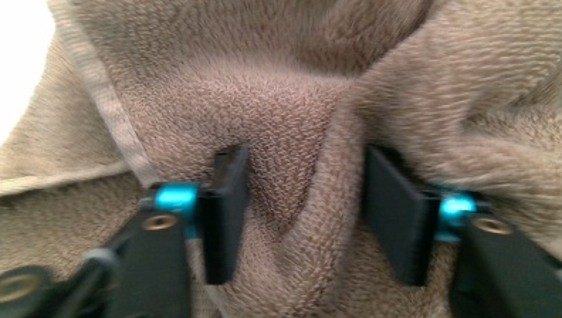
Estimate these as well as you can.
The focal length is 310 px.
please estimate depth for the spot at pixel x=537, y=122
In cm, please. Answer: About 10.1 cm.
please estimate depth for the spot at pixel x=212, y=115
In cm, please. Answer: About 11.3 cm.
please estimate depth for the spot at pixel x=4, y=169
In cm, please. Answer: About 10.2 cm.
